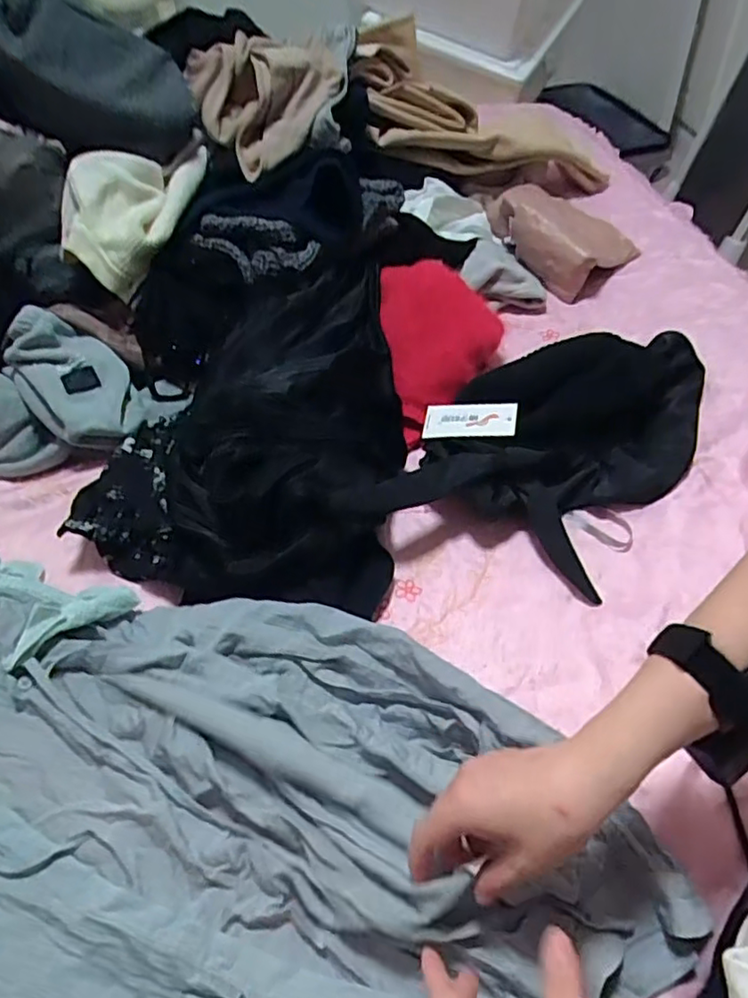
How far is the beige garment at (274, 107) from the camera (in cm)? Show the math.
Opposite edges: (207, 135), (328, 49)
True size ≈ 19.4 cm
Size in the image = √((328 - 207)² + (135 - 49)²) = 148 px
Focal length ≈ 640 px
Depth = focal length × true size / size in the image = 640 × 19.4 / 148 = 83.9 cm
